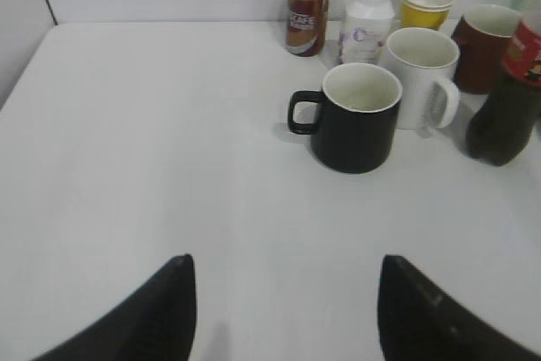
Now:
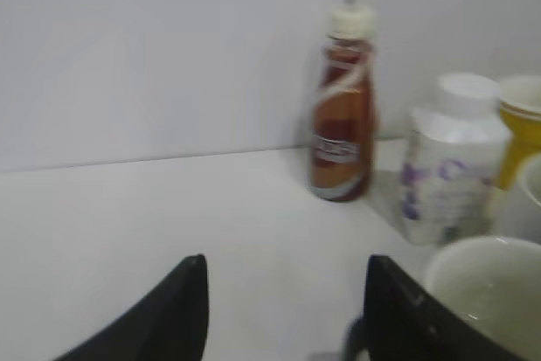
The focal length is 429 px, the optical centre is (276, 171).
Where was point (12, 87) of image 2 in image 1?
out of view
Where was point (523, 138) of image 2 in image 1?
[413, 21]
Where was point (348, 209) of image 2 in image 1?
[308, 61]
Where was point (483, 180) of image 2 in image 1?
[378, 43]
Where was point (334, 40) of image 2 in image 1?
out of view
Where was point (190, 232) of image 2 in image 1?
[211, 66]
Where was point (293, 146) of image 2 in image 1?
[276, 20]
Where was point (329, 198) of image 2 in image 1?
[297, 54]
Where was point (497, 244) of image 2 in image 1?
[363, 65]
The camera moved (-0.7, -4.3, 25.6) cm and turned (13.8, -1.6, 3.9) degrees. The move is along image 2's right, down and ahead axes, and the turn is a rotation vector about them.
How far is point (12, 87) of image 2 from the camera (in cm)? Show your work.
Same point in image 1: out of view, so can't triangulate
Depth by eye ≈ 38.0 cm
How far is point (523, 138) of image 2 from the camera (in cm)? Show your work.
Same point in image 1: (413, 21)
Lens distortion: small
Corrected for the turn = (413, 21) rotated by (-13.8, 1.6, -3.9) degrees = (412, 120)
Disparity in x = 412 − 523 = -111 px
Pixels from centre = 412 − 276 = 136 px
Depth = (focal length × move right − pixels from centre × move ahead) / disparity = (429 × (-0.7) − 136 × 25.6) / (-111) = (-300.3 − 3481.6) / (-111) = -3781.9 / (-111) = 34.1 cm
